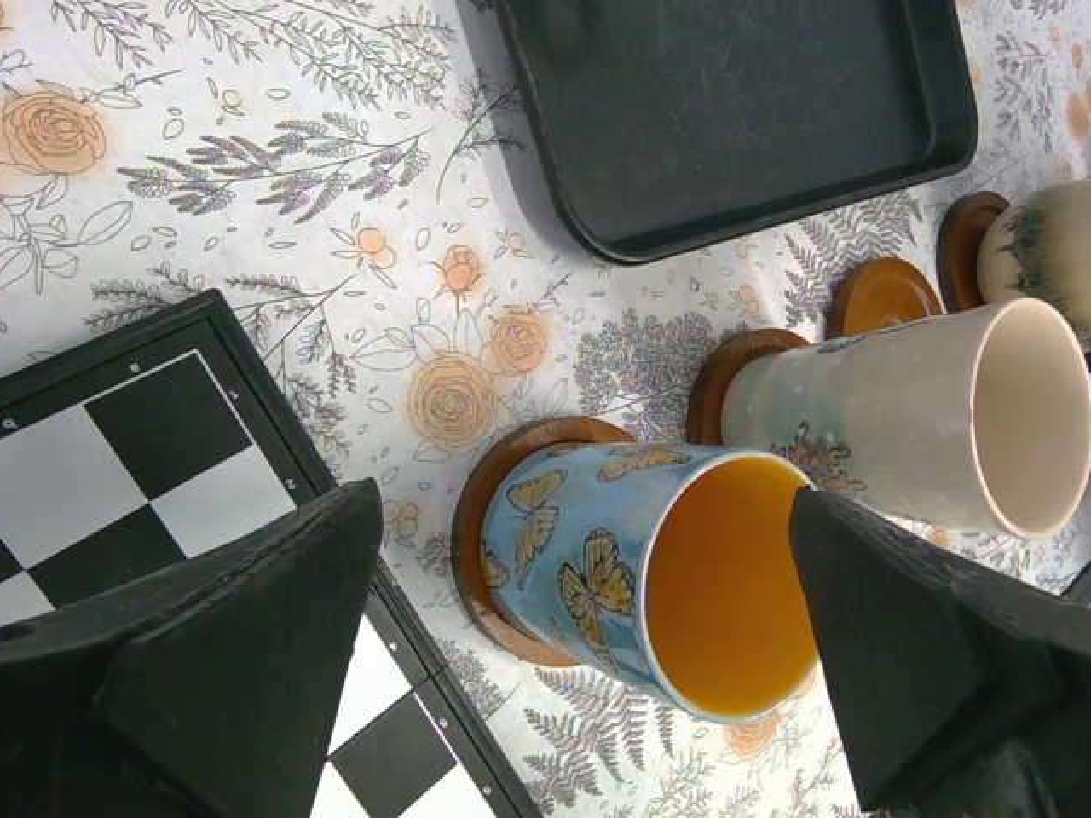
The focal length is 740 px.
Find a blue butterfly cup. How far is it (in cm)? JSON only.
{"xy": [641, 578], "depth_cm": 20.4}
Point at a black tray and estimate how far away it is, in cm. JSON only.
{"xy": [737, 115], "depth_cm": 39.8}
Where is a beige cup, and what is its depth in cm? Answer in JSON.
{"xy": [1074, 246], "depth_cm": 43.5}
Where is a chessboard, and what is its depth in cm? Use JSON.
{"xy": [130, 452], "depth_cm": 22.5}
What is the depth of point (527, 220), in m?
0.326
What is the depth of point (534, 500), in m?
0.269
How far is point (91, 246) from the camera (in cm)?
23.8
